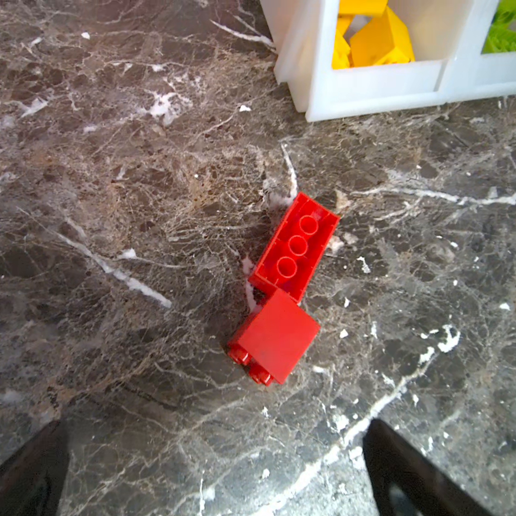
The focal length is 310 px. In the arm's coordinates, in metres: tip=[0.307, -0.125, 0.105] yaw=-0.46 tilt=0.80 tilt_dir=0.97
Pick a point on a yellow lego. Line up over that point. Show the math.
Yellow lego: at (380, 44)
Where the gripper would land: (192, 406)
Error right in the image ≈ 0.135 m
Error up in the image ≈ 0.238 m
Image right, in the arm's axes = (cos(yaw), sin(yaw)) = (cos(-0.46), sin(-0.46)) = (0.896, -0.444)
Image up, in the arm's axes = (-sin(yaw), cos(yaw)) = (0.444, 0.896)
Move = error right × image right + error up × image up = 0.135 × (0.896, -0.444) + 0.238 × (0.444, 0.896) = (0.227, 0.153) m
Target = tip + move = (0.307, -0.125) + (0.227, 0.153) = (0.534, 0.028) m
Distance to move = √(0.227² + 0.153²) = 0.274 m
Lined up to begin with (within 0.02 m)? 0.274 ≥ 0.02, so no
